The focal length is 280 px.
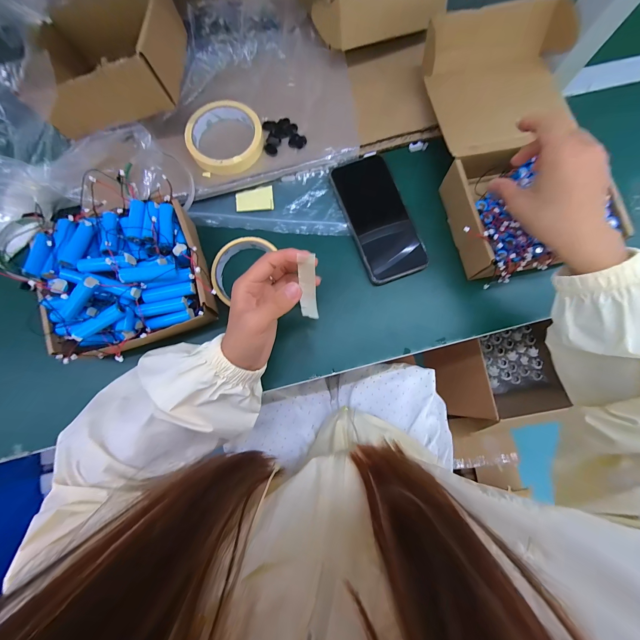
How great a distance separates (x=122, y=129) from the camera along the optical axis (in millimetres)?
338

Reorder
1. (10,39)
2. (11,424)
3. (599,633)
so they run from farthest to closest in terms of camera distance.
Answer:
(11,424), (10,39), (599,633)

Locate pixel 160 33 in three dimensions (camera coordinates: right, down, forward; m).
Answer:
(-0.173, -0.311, 0.299)

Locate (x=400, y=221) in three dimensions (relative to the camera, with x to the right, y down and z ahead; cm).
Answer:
(10.5, -12.8, 35.8)

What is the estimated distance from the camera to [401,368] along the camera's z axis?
49.2 centimetres

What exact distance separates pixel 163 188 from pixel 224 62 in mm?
231

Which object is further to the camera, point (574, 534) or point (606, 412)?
point (606, 412)

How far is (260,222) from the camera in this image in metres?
0.364

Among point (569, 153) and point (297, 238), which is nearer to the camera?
point (569, 153)

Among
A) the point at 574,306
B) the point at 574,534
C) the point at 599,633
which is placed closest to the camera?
the point at 599,633

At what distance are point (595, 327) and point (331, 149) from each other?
343 mm

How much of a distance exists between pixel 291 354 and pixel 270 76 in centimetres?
37.5

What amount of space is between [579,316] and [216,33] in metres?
0.556

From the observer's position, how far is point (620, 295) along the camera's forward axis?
22.9 cm

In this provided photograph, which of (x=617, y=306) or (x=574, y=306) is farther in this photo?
(x=574, y=306)

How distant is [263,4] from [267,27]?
39 mm

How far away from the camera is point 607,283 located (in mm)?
232

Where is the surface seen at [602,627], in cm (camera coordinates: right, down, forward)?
(15.0, 16.3, 14.6)

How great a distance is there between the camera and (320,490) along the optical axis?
270mm

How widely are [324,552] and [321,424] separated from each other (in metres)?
0.251

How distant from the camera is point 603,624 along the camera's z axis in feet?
0.483

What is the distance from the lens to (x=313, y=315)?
0.958 ft

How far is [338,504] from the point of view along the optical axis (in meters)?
0.259
